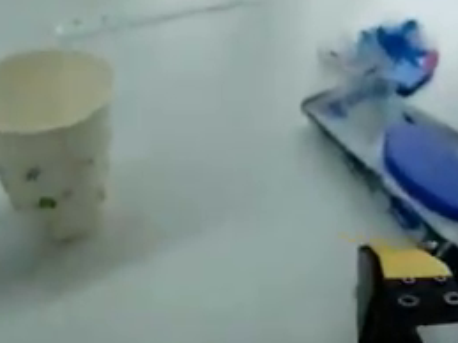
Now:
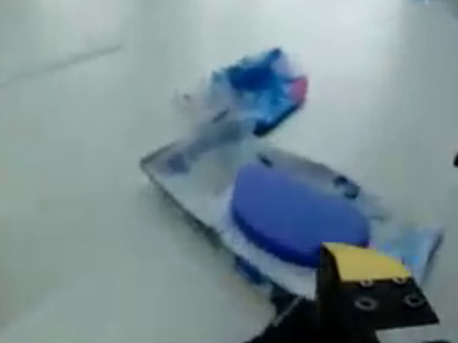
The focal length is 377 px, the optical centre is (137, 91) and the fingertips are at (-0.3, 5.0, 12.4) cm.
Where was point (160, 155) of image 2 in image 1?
[321, 98]
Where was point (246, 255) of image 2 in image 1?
[405, 198]
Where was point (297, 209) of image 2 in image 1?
[440, 166]
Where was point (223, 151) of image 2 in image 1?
[375, 103]
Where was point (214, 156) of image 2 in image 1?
[368, 107]
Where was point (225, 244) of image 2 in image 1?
[384, 187]
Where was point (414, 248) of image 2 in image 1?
out of view
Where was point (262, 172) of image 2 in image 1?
[407, 129]
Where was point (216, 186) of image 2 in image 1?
[370, 135]
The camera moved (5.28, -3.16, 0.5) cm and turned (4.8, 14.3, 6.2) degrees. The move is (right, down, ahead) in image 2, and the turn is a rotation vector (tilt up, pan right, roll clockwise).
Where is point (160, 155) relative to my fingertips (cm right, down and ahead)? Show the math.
Match in image 1: (321, 98)
Lens distortion: too large to triangulate
Estimated depth ≈ 27.7 cm
Right of the camera = (x − centre x) × depth ÷ focal length = (160 − 137) × 27.7 ÷ 377 = 1.7 cm
Down from the camera = (y − centre y) × depth ÷ focal length = (155 − 91) × 27.7 ÷ 377 = 4.7 cm
Offset = (right, down, depth) − fingertips = (1.7, 4.7, 27.7) − (-0.3, 5.0, 12.4) = (2.0, -0.3, 15.3) cm
If I closed now, would that point be between the fingertips? no
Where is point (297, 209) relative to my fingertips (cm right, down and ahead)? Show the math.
Match in image 1: (440, 166)
Lens distortion: too large to triangulate
Estimated depth ≈ 23.3 cm
Right of the camera ≈ 11.1 cm
Down from the camera ≈ 8.1 cm
Offset = (right, down, depth) − fingertips = (11.1, 8.1, 23.3) − (-0.3, 5.0, 12.4) = (11.4, 3.1, 10.9) cm
If I closed now, would that point be between the fingertips? no
